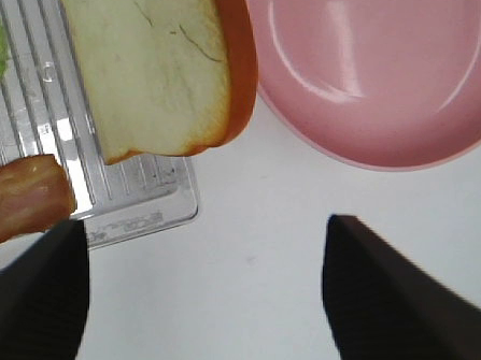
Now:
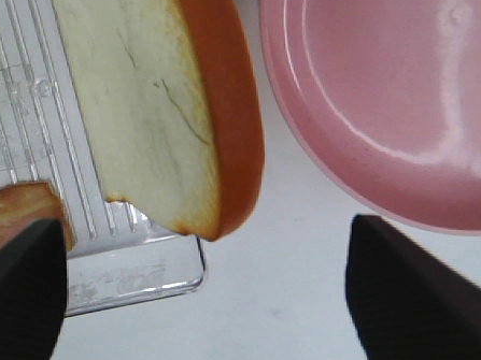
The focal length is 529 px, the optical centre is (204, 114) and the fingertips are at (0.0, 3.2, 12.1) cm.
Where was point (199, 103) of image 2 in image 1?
[214, 32]
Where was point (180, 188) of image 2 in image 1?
[192, 111]
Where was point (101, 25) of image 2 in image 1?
[117, 1]
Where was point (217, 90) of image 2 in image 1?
[228, 21]
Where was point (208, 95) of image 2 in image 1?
[222, 23]
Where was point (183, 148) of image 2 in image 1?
[197, 75]
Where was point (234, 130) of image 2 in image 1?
[240, 50]
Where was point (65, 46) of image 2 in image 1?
[70, 34]
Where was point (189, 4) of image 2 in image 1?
out of view
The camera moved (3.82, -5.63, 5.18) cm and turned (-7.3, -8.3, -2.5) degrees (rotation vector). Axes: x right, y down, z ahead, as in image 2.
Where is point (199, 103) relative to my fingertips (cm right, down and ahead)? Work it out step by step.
Match in image 1: (214, 32)
Lens distortion: small
With the camera's turn undone = (214, 32) rotated by (7.3, 8.3, 2.5) degrees = (298, -38)
Shift in y = -38 - 103 = -141 px
Pixels from centre = -38 - 114 = -152 px
Depth = (focal length * move down - pixels from centre * move ahead) / shift = (529 * (-5.63) - (-152) * 5.18) / (-141) = (-2978.27 - (-787.36)) / (-141) = -2190.91 / (-141) = 15.5 cm
Right of the camera = (x - centre x) * depth / focal length = (199 - 204) * 15.5 / 529 = -0.1 cm
Down from the camera = (y - centre y) * depth / focal length = (103 - 114) * 15.5 / 529 = -0.3 cm
Offset = (right, down, depth) - fingertips = (-0.1, -0.3, 15.5) - (0.0, 3.2, 12.1) = (-0.1, -3.5, 3.4) cm
Would closing now pinch that exact spot? no
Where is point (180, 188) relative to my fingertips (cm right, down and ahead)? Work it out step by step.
Match in image 1: (192, 111)
Lens distortion: small
With the camera's turn undone = (192, 111) rotated by (7.3, 8.3, 2.5) degrees = (271, 44)
Shift in y = 44 - 188 = -144 px
Pixels from centre = 44 - 114 = -70 px
Depth = (focal length * move down - pixels from centre * move ahead) / shift = (529 * (-5.63) - (-70) * 5.18) / (-144) = (-2978.27 - (-362.6)) / (-144) = -2615.67 / (-144) = 18.2 cm
Right of the camera = (x - centre x) * depth / focal length = (180 - 204) * 18.2 / 529 = -0.8 cm
Down from the camera = (y - centre y) * depth / focal length = (188 - 114) * 18.2 / 529 = 2.5 cm
Offset = (right, down, depth) - fingertips = (-0.8, 2.5, 18.2) - (0.0, 3.2, 12.1) = (-0.8, -0.7, 6.1) cm
Would closing now pinch that exact spot? no
